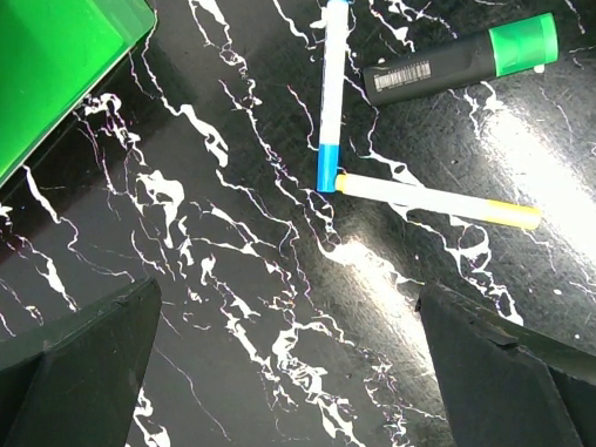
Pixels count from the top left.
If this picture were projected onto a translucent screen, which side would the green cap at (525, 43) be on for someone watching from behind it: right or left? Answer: left
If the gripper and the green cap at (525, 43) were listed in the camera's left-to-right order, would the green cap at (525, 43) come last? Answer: yes
